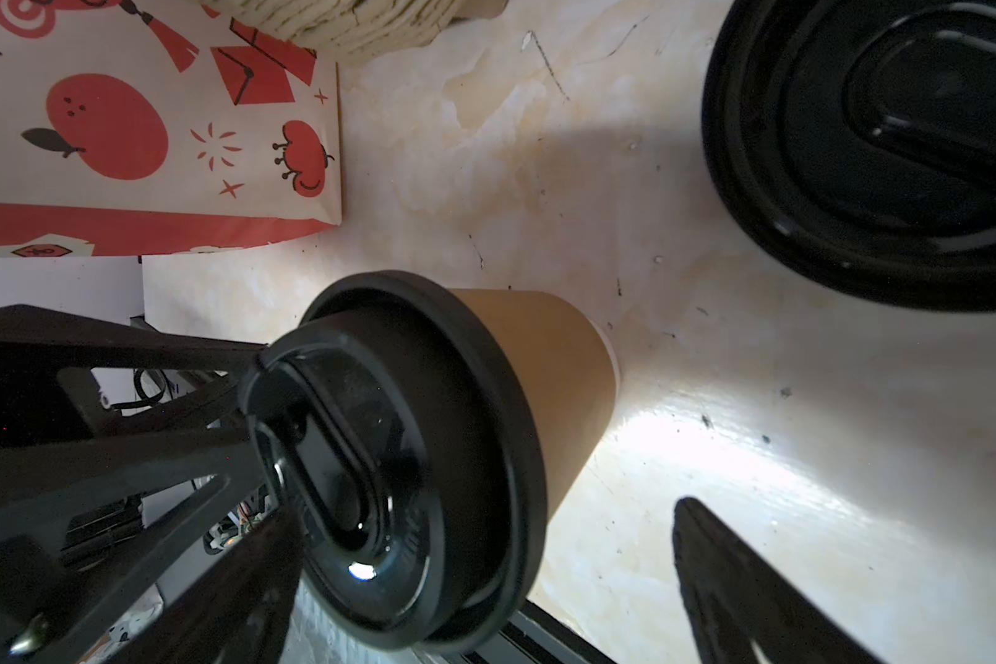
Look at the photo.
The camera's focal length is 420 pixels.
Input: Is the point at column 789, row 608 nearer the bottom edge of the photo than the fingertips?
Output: Yes.
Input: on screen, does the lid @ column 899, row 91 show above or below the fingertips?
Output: The lid @ column 899, row 91 appears above the fingertips in the image.
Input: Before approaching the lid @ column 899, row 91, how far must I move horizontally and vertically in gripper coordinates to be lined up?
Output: Move 10 cm to the right and 8 cm up.
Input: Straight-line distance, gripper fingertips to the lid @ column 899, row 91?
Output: About 13 cm from the lid @ column 899, row 91.
